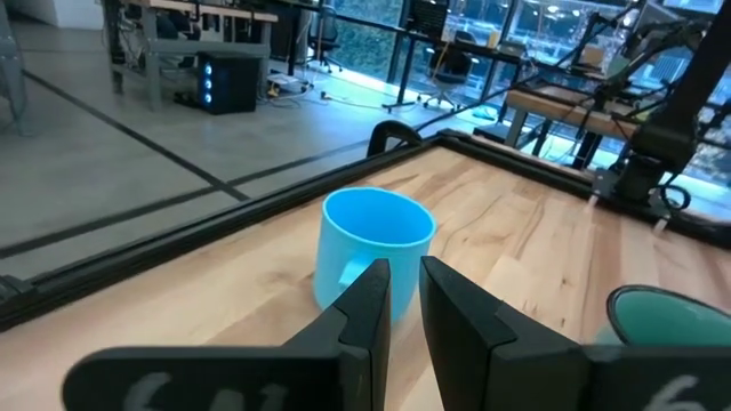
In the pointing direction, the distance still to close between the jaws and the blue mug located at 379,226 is 20.4cm.
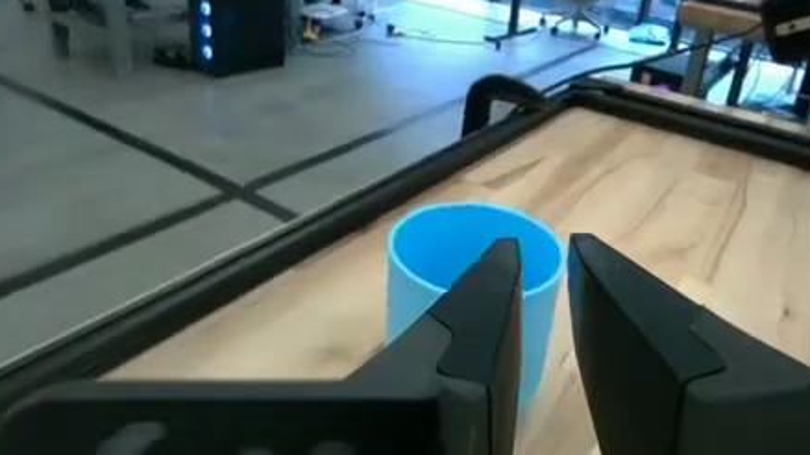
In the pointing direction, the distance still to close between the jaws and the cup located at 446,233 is 19.6cm.
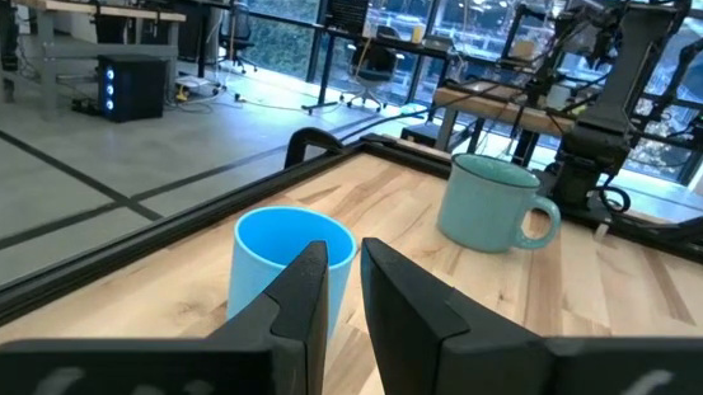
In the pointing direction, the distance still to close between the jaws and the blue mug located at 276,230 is 19.9cm.
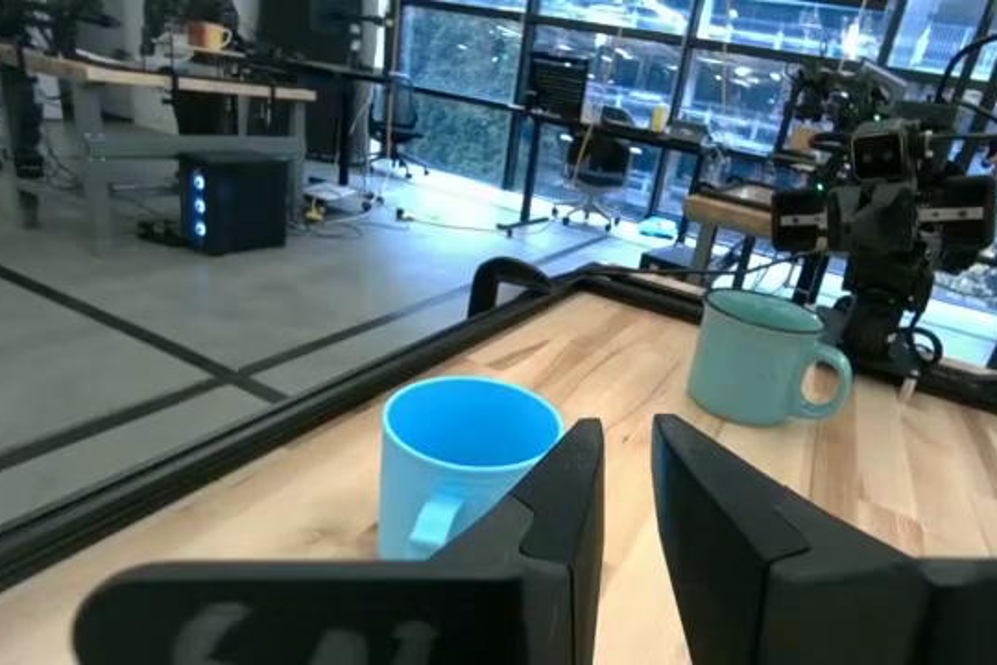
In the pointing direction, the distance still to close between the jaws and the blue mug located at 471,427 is 19.6cm.
